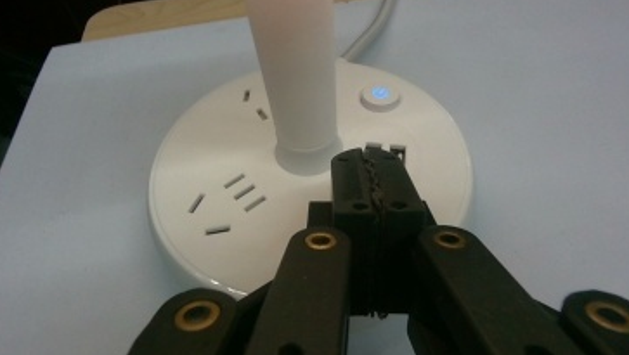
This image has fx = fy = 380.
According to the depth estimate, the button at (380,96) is 15.0 cm from the camera.
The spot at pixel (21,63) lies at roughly 115.8 cm from the camera.
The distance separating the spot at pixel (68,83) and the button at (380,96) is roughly 19.1 cm.
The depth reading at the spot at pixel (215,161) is 13.9 cm.
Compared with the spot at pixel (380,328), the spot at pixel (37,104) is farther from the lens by 9.2 cm.
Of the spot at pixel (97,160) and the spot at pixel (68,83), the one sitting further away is the spot at pixel (68,83).
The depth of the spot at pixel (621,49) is 21.2 cm.
